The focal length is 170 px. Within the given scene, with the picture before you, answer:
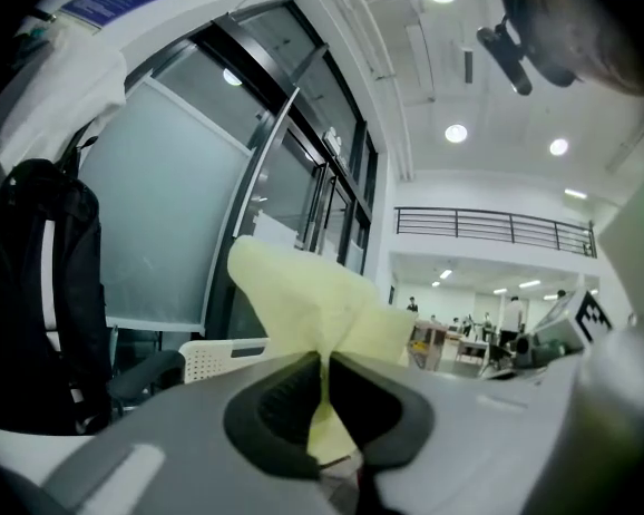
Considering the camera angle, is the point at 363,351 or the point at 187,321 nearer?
the point at 363,351

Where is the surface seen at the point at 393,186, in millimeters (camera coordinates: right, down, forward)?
(1916, -1915, 4171)

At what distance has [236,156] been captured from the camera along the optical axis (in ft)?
3.282

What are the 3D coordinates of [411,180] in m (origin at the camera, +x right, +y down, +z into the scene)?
(2.605, -2.290, 4.388)

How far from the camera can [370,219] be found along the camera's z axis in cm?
335.3

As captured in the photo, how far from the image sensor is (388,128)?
3.202 meters

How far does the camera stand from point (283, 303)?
10.7cm

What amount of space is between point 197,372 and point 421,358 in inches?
82.71

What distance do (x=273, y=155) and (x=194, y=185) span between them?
2.063 feet

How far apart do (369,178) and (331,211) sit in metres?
2.282

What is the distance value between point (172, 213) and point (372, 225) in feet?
10.780

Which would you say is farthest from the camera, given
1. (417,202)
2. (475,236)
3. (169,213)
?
(417,202)

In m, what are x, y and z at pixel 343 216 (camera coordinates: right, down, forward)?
(0.324, -0.610, 2.476)

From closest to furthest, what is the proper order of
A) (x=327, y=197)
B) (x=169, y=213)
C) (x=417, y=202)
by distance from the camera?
(x=169, y=213) → (x=327, y=197) → (x=417, y=202)

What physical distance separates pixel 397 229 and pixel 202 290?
4.415 meters

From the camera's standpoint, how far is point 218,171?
2.977 feet

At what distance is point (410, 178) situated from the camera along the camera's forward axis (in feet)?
14.557

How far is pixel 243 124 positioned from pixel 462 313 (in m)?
6.229

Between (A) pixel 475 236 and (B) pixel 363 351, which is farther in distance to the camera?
(A) pixel 475 236

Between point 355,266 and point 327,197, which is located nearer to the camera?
point 327,197

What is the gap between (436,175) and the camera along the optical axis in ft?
13.409

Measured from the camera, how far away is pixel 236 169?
3.330 feet

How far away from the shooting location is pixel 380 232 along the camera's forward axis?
129.70 inches
